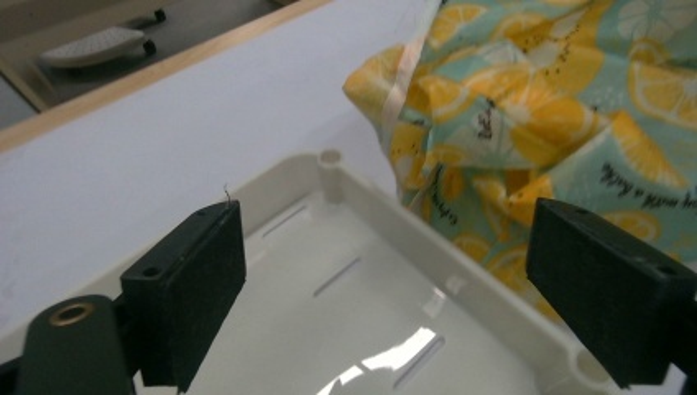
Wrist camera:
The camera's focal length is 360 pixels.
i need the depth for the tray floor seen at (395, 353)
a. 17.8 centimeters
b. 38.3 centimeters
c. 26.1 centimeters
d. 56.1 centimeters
a
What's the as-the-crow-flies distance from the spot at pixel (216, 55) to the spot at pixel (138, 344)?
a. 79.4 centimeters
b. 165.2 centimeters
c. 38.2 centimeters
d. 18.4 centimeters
c
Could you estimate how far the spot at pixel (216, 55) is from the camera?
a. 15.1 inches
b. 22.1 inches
a
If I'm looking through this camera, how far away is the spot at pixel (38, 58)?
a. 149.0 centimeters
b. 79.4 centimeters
a
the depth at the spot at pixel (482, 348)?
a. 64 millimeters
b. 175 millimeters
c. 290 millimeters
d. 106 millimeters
b
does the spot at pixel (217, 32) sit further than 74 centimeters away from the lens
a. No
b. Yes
b
